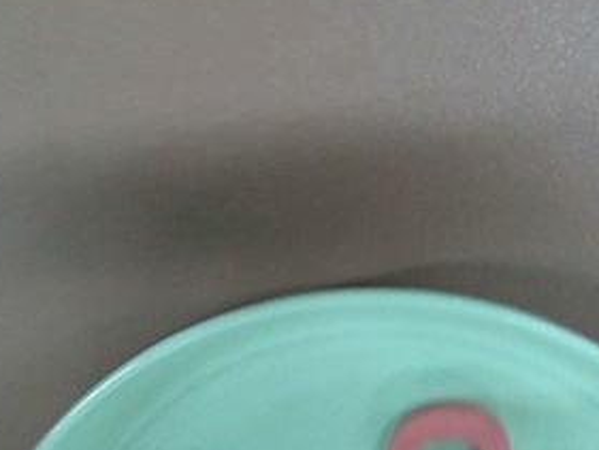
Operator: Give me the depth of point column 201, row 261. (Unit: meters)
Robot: 0.21 meters
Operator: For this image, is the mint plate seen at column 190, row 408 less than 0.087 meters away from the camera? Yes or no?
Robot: no
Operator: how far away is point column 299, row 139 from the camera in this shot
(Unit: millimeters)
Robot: 201 millimeters
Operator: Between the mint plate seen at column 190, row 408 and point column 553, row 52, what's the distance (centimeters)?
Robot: 12 centimeters
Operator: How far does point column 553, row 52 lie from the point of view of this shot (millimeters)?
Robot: 187 millimeters
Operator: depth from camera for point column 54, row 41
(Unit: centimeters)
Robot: 21 centimeters
